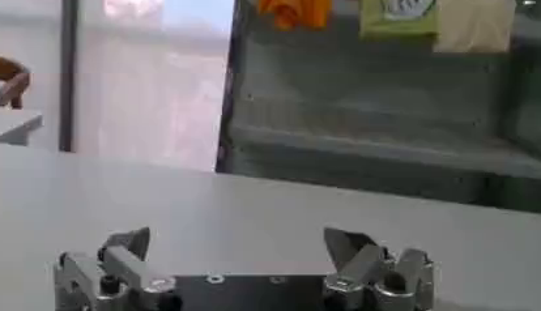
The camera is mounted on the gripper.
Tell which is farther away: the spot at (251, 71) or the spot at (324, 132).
spot at (251, 71)
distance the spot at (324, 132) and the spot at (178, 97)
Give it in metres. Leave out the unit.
0.74
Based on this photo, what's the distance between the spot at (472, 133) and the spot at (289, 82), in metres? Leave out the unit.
0.61
